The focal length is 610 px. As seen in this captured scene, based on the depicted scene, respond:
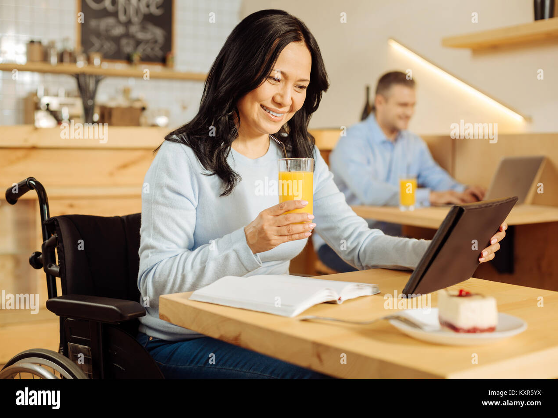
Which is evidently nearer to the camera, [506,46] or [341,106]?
[506,46]

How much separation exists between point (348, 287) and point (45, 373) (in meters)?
0.59

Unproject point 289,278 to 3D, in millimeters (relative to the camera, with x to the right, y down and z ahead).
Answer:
(20, 131, 1153)

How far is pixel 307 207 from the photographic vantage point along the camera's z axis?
1293 mm

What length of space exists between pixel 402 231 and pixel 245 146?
1896 millimetres

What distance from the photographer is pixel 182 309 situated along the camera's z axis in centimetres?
103

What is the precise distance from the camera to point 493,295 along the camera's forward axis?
1.13 metres

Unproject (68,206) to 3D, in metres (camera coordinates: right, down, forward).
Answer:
(-0.94, -0.01, 2.71)

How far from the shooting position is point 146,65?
5557 millimetres

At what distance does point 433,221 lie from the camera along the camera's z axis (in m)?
2.28

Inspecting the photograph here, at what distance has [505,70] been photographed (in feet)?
11.0

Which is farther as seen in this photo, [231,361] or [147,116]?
[147,116]

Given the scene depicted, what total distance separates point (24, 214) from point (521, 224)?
7.72 feet

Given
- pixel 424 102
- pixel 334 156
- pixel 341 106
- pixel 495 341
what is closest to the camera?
pixel 495 341

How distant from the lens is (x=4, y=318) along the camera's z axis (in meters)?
2.49

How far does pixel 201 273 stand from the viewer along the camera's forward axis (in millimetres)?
1174

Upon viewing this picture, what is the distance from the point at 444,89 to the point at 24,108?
3.46m

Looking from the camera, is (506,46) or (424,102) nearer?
(506,46)

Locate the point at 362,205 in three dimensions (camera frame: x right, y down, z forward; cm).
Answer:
(40, -2, 293)

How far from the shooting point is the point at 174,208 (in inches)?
50.4

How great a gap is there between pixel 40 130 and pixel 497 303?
2.22m

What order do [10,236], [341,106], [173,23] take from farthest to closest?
[173,23] > [341,106] > [10,236]

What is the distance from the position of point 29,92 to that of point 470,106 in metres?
3.62
